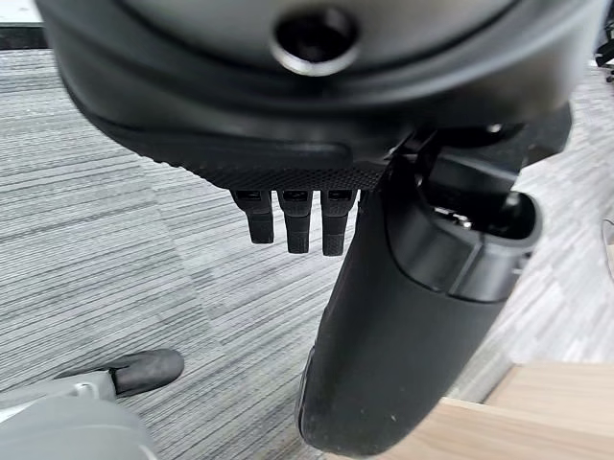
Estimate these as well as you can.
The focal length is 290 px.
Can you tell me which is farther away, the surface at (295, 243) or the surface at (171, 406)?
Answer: the surface at (171, 406)
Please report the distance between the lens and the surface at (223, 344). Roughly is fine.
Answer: 22 in
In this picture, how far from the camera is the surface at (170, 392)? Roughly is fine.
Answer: 20 in
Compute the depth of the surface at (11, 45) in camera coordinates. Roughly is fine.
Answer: 19 in
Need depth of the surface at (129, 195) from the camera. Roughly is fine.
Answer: 21 in
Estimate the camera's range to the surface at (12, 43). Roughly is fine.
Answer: 19 in
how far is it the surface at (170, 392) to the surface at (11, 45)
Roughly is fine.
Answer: 26 in
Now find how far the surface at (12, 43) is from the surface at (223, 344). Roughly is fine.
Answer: 26 in
